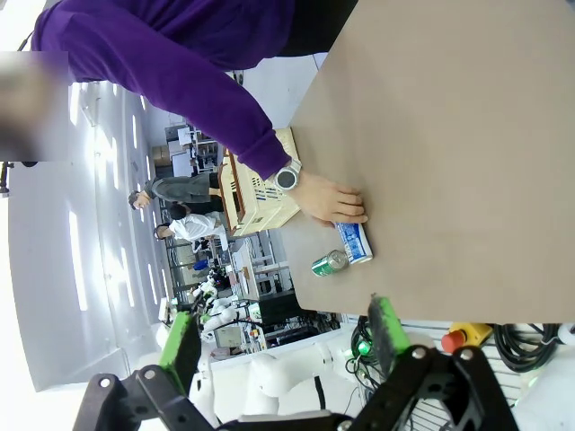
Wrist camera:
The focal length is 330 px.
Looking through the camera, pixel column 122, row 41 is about 446 mm away.
